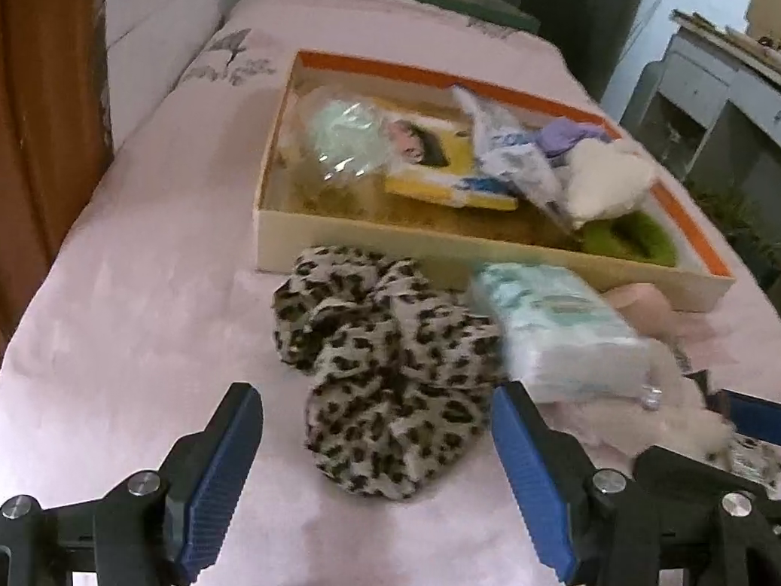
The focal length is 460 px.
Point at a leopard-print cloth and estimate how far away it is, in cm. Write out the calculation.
Pixel: (407, 370)
Edge pixels: (273, 296), (469, 443)
Apparent span = √((469 - 273)² + (443 - 296)²) = 245 px
Real span ≈ 9.1 cm
Depth = focal length · real span / apparent span = 460 · 9.1 / 245 = 17.1 cm
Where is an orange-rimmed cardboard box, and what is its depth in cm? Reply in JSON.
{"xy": [449, 242], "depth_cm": 20.1}
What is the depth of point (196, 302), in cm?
18.5
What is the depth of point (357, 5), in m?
0.65
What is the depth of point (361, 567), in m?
0.12
